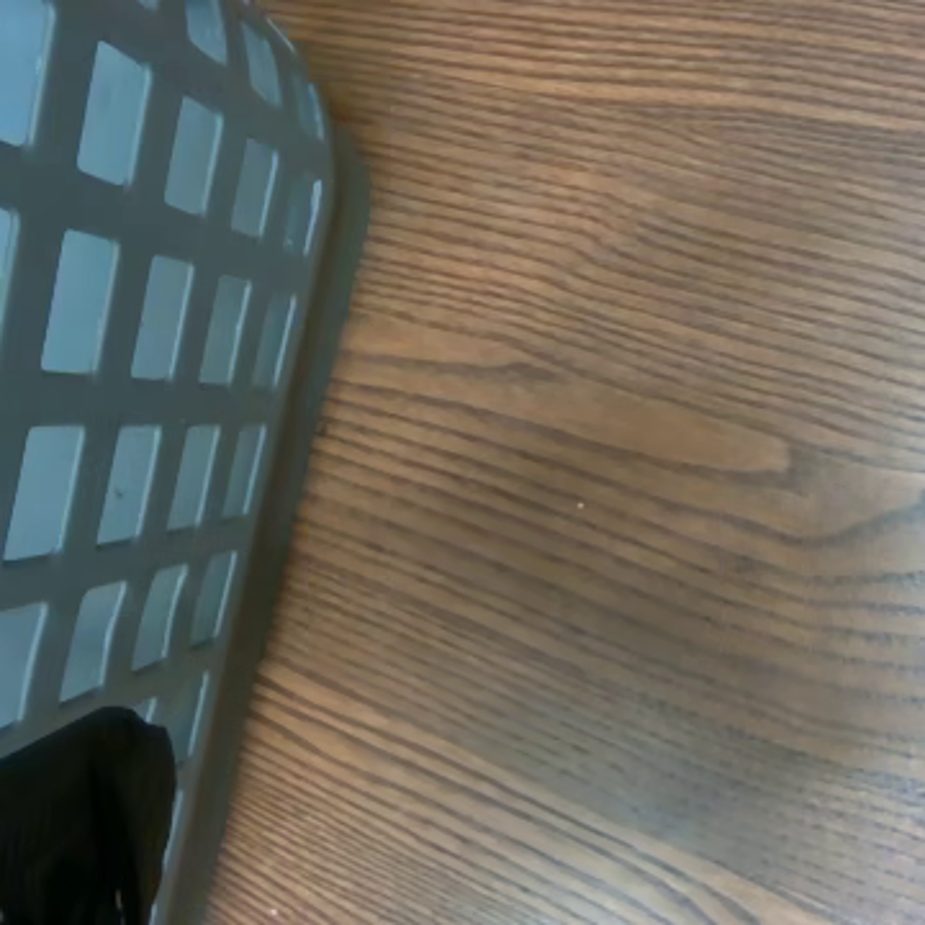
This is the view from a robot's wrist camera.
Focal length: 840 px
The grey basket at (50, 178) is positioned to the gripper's left.
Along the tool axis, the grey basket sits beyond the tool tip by 3 inches.
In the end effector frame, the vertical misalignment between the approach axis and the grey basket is 2 inches up.
